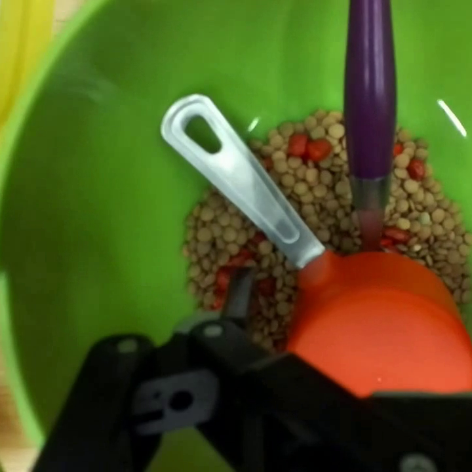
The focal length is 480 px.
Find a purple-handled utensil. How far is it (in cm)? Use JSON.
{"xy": [369, 59], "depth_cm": 12.8}
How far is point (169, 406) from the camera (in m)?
0.113
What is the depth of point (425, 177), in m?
0.191
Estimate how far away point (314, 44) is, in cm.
17.1
